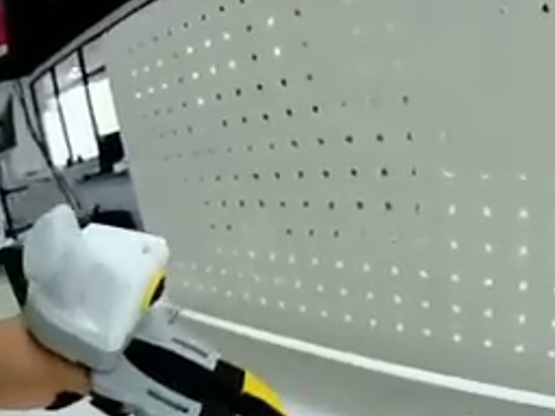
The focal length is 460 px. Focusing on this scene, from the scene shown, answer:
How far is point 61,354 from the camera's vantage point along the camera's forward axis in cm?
22.2

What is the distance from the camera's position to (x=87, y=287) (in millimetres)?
216

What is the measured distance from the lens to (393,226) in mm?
334

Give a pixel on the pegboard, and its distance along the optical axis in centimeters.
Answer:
(519, 180), 26.1 centimeters

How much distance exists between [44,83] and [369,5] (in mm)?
7421

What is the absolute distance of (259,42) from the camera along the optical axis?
0.360m

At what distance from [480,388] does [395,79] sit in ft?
0.806

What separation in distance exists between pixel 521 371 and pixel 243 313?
29.4cm

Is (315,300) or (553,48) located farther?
(315,300)

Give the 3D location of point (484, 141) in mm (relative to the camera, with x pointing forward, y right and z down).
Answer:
(269, 130, -45)

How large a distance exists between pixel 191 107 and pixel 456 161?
0.260 metres

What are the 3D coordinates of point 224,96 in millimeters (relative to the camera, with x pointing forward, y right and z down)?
(404, -48, -101)

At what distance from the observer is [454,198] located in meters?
0.295

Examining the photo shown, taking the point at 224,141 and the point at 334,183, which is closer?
the point at 334,183

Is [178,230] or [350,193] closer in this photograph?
[350,193]

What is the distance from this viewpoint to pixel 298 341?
1.463 feet

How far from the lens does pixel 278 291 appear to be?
0.440 metres

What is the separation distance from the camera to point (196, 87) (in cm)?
42.5
